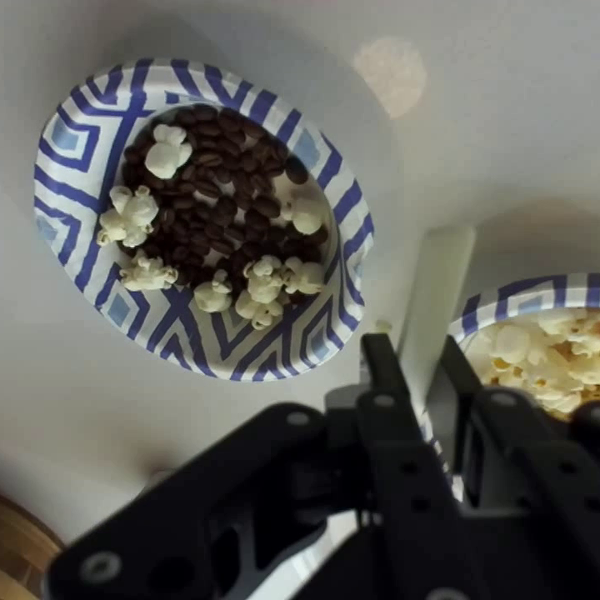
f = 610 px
Judging by the image, how wide do you think the patterned bowl at pixel (210, 342) is? Answer in inches. Just the number.
5.8
